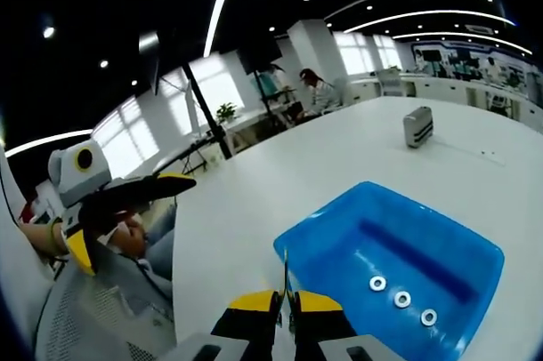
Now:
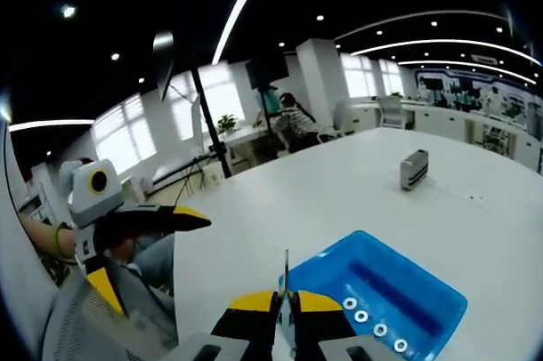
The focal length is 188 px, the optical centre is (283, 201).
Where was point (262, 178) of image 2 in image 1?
[262, 154]
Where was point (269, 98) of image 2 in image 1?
[264, 81]
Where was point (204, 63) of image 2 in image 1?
[195, 57]
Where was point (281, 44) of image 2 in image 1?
[271, 29]
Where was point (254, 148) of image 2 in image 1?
[256, 132]
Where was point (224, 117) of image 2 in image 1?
[223, 107]
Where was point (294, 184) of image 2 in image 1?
[294, 154]
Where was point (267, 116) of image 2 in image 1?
[265, 98]
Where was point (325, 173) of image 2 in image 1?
[326, 141]
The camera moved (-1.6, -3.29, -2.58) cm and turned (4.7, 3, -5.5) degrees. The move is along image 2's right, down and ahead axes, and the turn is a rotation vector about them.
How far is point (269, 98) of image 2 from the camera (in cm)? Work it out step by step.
Same point in image 1: (264, 81)
Lens distortion: too large to triangulate
Depth by eye ≈ 164.4 cm
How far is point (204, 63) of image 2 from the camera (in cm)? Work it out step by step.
Same point in image 1: (195, 57)
Lens distortion: too large to triangulate
Depth by eye ≈ 312.9 cm
